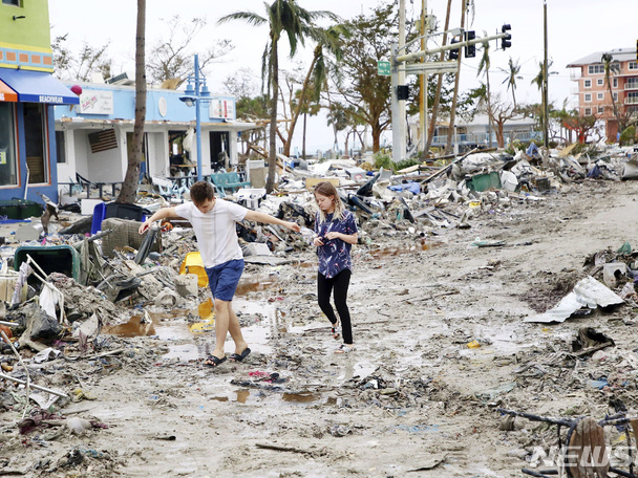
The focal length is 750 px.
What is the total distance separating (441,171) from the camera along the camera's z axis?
27.2m

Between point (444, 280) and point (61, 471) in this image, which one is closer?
point (61, 471)

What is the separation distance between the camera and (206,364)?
6760mm

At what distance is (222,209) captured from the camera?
6.63m

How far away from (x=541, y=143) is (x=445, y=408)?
51.7 m

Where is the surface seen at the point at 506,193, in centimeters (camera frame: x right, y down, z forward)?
(624, -152, 2518)

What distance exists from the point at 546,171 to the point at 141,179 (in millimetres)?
15982

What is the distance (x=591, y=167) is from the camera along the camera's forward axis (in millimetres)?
33480

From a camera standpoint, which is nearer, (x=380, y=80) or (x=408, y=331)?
(x=408, y=331)

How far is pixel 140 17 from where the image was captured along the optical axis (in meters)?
18.4

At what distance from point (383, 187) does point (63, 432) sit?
718 inches

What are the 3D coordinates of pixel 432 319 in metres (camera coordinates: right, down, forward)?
(1.30, 0.92, 8.66)

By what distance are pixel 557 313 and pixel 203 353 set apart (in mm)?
3697

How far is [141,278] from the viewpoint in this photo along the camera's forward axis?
10.1m

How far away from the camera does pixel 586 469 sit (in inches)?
141

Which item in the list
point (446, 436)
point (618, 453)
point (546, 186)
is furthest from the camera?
point (546, 186)

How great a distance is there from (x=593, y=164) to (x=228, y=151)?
55.0ft

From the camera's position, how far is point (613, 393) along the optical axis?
516 centimetres

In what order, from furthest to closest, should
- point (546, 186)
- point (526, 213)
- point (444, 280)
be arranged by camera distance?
point (546, 186) → point (526, 213) → point (444, 280)

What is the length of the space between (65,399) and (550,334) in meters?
4.53

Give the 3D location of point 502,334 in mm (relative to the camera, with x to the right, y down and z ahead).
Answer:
(1852, 971, 7658)

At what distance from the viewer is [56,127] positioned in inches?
1048

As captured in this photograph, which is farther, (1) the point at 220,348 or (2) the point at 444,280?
(2) the point at 444,280
